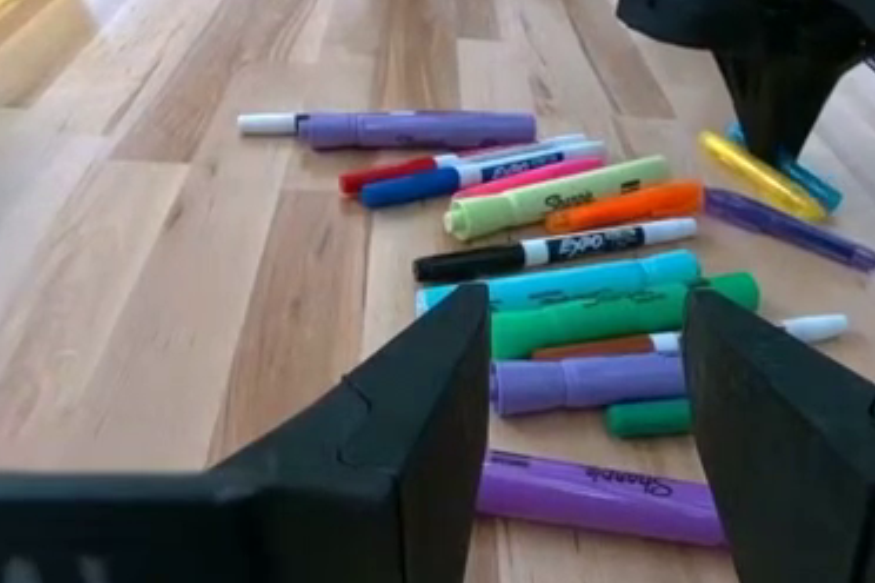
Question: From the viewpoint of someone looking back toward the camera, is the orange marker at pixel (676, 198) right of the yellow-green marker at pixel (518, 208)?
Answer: no

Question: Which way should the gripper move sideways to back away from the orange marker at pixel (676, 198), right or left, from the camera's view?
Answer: left

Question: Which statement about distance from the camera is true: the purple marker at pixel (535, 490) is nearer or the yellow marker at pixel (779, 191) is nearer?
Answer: the purple marker is nearer

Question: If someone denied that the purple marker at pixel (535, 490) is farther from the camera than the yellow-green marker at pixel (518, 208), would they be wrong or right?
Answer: right

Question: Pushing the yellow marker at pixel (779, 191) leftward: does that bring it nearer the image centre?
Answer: yes

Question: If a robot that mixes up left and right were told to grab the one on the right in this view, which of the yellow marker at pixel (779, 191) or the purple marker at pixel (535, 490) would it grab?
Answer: the purple marker

